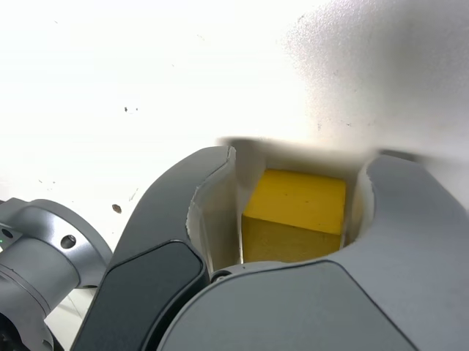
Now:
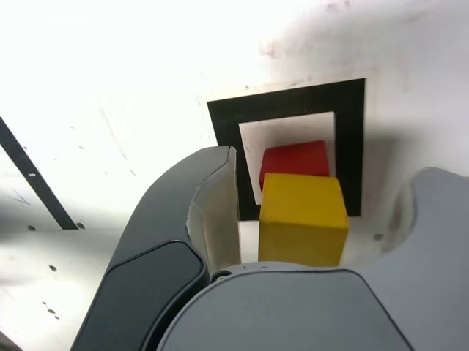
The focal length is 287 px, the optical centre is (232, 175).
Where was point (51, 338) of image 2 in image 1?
out of view
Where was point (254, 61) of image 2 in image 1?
out of view
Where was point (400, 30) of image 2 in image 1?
out of view
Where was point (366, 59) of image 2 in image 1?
out of view
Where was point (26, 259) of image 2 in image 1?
hidden
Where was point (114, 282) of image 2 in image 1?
on the gripper
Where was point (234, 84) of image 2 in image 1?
out of view
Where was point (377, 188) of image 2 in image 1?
out of view
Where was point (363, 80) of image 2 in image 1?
out of view
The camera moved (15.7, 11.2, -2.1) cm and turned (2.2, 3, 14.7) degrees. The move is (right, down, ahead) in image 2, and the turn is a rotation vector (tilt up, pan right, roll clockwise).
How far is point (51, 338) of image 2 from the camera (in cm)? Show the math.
Same point in image 1: out of view, so can't triangulate
Depth by eye ≈ 46.7 cm
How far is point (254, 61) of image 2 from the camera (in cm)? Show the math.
Same point in image 1: out of view, so can't triangulate
Depth by eye ≈ 16.8 cm
